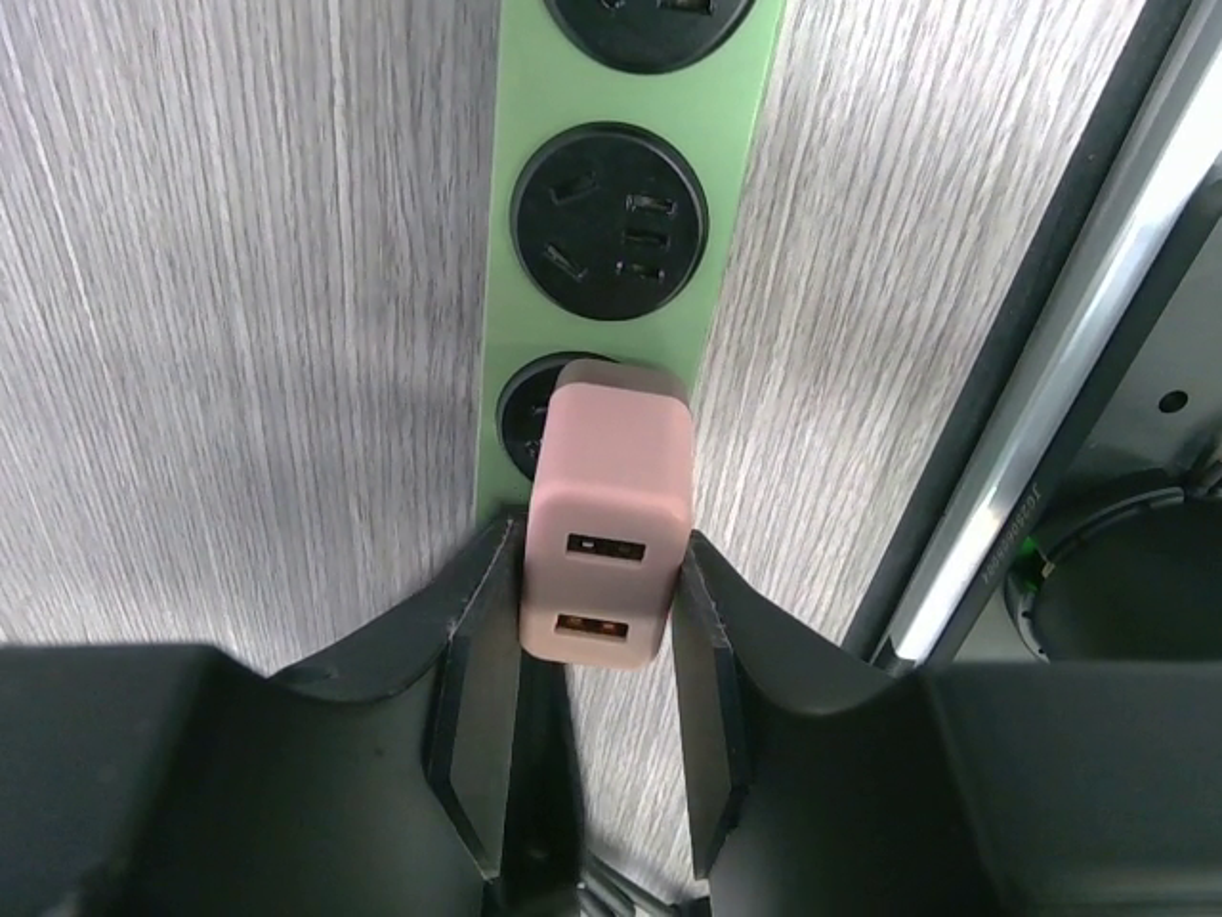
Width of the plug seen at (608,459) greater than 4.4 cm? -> No
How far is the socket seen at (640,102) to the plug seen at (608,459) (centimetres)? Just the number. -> 6.1
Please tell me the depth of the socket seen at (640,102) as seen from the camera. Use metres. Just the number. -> 0.126
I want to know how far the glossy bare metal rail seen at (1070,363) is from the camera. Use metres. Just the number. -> 0.180
